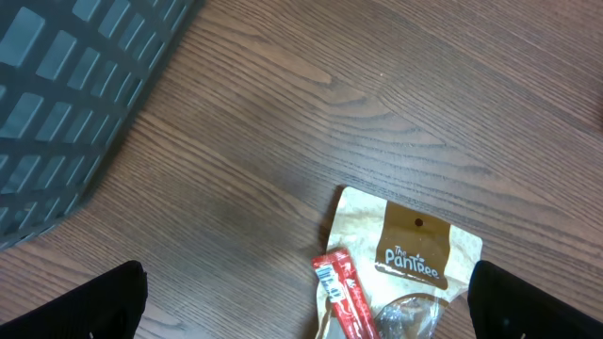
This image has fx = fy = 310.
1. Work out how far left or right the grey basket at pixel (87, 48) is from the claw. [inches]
Left 4.8 in
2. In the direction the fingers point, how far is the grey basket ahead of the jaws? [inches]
4.5 in
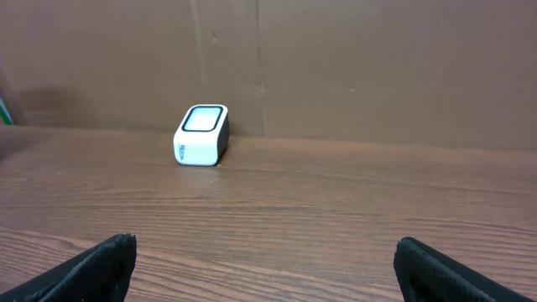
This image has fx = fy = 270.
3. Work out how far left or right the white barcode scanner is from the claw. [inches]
Left 4.8 in
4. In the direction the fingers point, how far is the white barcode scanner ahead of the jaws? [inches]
16.1 in
